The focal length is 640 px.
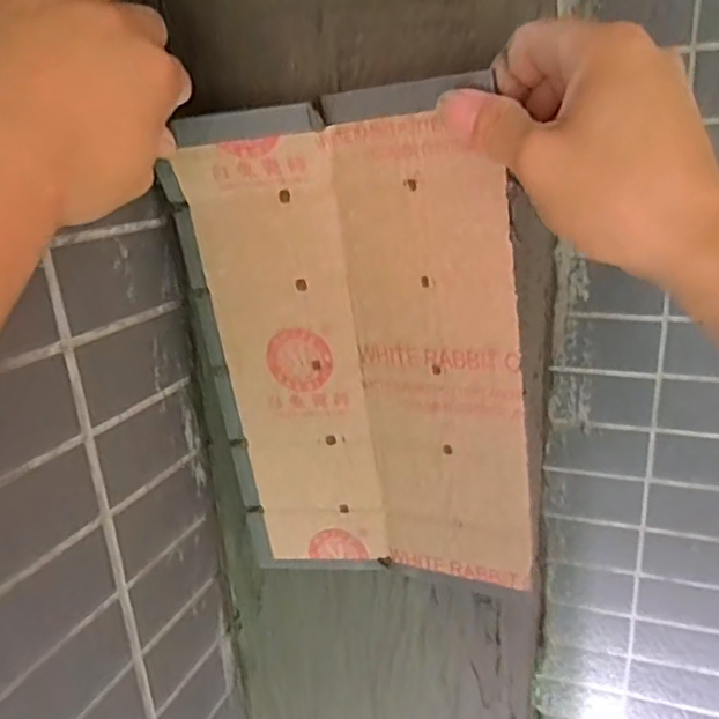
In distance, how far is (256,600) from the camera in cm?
49.2

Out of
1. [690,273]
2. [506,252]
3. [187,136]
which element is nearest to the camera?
[690,273]

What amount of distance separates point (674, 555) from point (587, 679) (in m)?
0.181

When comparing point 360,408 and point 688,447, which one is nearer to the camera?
point 360,408

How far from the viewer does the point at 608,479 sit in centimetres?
56.4

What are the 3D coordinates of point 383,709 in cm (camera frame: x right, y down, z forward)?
(1.9, 26.9, 49.1)

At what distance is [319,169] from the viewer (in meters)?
0.352

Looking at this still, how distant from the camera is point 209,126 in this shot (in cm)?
34.5

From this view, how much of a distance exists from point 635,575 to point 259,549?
359 mm

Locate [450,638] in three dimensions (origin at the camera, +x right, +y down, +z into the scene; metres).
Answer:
(0.064, 0.196, 0.443)

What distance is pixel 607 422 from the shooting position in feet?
1.798

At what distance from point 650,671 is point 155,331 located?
565 mm

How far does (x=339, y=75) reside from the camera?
1.140 feet

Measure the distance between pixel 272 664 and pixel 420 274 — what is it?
34.4cm

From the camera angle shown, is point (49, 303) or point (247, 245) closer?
point (49, 303)

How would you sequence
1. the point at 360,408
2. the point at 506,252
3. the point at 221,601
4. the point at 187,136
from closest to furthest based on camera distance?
the point at 506,252, the point at 187,136, the point at 360,408, the point at 221,601

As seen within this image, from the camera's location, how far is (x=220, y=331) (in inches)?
15.84

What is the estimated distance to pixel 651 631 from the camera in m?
0.595

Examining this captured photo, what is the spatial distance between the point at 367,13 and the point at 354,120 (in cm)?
5.4

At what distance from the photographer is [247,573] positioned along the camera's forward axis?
19.20 inches

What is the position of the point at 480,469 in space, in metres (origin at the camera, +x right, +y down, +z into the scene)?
(0.070, 0.064, 0.364)

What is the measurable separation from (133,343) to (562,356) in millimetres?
344

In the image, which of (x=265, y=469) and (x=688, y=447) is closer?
(x=265, y=469)
